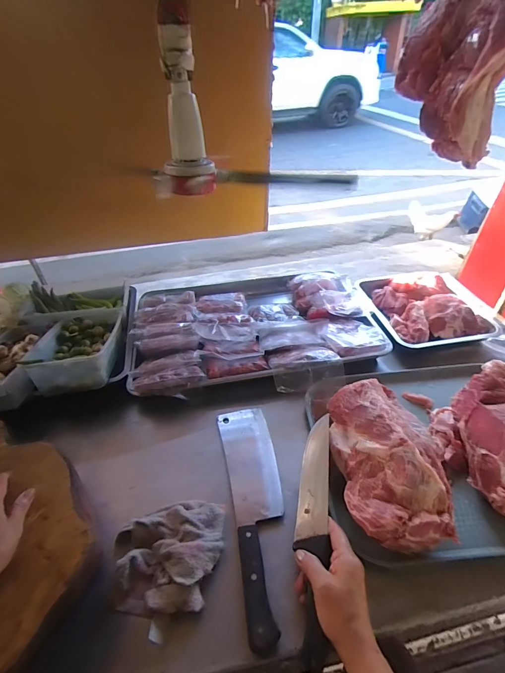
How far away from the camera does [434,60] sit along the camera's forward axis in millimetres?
553

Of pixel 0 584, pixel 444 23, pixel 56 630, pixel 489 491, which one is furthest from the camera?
pixel 444 23

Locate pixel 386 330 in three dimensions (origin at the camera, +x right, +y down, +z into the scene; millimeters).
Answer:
(314, -14, 782)

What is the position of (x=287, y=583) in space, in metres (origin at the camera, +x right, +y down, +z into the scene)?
(0.049, 0.344, 0.465)

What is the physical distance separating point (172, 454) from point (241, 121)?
38.20 inches

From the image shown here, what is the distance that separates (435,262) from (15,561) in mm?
2729

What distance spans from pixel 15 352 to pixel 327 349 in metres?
0.63

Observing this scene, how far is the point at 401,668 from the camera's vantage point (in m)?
0.54

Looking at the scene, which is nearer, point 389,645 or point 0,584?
point 0,584

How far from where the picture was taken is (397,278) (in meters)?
0.95

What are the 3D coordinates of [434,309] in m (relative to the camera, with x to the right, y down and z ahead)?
(0.442, -0.066, 0.813)

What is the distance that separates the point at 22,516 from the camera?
1.423 feet

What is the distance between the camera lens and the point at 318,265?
2.59 m

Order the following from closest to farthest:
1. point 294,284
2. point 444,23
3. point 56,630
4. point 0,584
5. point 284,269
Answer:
1. point 0,584
2. point 56,630
3. point 444,23
4. point 294,284
5. point 284,269

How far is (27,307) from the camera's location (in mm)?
860

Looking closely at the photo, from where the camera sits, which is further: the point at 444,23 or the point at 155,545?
the point at 444,23

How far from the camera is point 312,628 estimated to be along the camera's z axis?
404 mm

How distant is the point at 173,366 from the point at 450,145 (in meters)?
0.63

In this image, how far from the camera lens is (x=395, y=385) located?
0.72 metres

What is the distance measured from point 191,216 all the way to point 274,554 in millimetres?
1950

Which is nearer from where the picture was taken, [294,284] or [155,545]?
[155,545]

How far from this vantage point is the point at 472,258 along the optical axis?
171.1cm

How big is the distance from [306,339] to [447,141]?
426 millimetres
